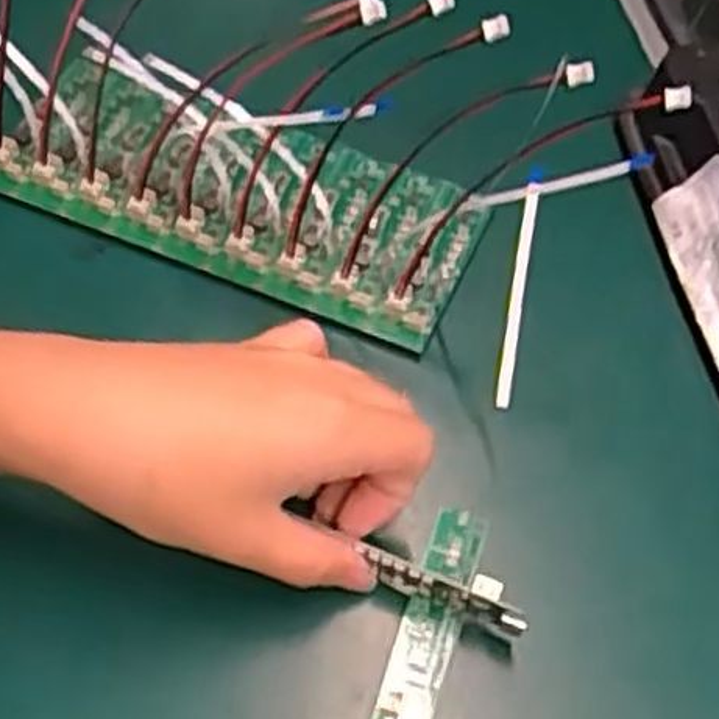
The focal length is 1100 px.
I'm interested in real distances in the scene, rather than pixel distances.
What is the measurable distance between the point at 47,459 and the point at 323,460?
7.7 centimetres

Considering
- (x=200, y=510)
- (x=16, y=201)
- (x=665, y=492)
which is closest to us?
(x=200, y=510)

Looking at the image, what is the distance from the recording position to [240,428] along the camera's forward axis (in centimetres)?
29.9

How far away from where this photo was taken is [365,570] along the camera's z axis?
346 millimetres

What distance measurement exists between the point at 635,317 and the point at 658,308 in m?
0.010

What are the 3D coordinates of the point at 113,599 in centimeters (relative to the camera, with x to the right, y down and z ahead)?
(-7.9, 7.7, 34.5)

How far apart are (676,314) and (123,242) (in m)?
0.211

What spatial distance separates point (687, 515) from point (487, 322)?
0.095 m

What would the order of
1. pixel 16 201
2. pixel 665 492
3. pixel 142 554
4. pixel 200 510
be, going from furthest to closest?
pixel 16 201 > pixel 665 492 > pixel 142 554 > pixel 200 510

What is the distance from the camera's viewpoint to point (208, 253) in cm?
42.3

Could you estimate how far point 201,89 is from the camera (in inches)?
15.67

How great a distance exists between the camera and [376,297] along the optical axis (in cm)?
41.5

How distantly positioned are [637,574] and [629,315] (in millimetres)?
98

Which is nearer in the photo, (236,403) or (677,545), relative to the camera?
(236,403)

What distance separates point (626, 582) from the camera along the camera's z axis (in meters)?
0.370

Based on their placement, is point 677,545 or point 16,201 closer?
point 677,545

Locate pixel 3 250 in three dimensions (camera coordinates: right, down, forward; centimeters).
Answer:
(-14.5, -4.4, 43.7)

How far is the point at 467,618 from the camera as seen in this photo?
0.352 m

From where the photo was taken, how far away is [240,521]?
304mm

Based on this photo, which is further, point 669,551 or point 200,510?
point 669,551

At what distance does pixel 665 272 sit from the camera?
429mm

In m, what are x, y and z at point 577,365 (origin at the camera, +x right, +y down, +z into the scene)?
(0.079, 0.002, 0.410)

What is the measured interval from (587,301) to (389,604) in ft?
0.461
